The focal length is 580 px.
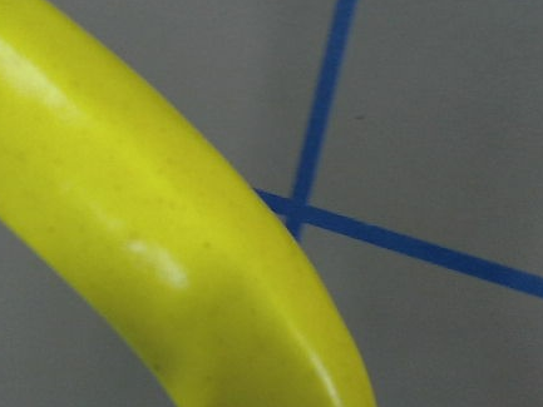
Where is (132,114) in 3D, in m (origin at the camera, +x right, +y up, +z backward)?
(-0.025, 0.016, -0.100)

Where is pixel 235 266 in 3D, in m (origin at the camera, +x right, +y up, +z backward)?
(-0.006, -0.011, -0.100)

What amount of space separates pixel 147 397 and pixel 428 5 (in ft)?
0.907

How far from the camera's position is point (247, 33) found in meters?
0.307

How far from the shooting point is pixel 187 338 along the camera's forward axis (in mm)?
101

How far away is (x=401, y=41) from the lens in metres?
0.286

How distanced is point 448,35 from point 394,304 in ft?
0.456

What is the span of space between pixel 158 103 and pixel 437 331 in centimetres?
23.9

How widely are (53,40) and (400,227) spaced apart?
0.231 metres

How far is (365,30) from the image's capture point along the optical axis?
0.290 metres

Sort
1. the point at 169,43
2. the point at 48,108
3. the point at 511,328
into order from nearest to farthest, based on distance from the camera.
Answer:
the point at 48,108 < the point at 511,328 < the point at 169,43

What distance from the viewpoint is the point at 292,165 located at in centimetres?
31.2

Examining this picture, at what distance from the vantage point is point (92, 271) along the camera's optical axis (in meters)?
0.100

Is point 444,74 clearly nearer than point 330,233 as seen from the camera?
Yes

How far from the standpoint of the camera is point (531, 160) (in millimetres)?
279

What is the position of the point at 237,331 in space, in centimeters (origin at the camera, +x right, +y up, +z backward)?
(-0.6, -2.2, -10.1)

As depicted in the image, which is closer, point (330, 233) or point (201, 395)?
point (201, 395)

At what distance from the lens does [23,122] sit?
3.70 inches

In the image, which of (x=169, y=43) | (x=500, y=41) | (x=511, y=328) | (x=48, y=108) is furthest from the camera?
(x=169, y=43)

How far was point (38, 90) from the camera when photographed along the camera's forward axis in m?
0.094

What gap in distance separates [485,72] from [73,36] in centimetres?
22.6

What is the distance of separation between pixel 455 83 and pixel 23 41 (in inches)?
9.09

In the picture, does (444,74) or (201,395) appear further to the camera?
(444,74)
